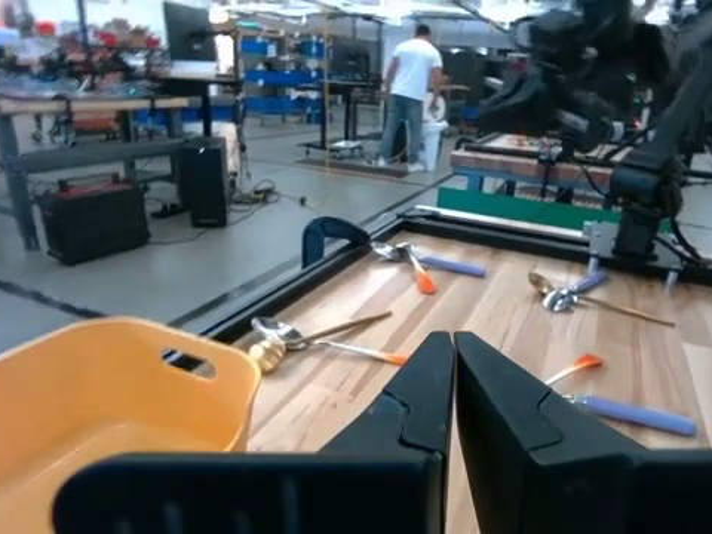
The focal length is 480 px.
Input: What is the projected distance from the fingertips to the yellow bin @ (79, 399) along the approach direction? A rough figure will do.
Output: around 17 centimeters
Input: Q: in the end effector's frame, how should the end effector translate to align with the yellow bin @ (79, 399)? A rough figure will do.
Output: 23 centimeters to the left, 13 centimeters down
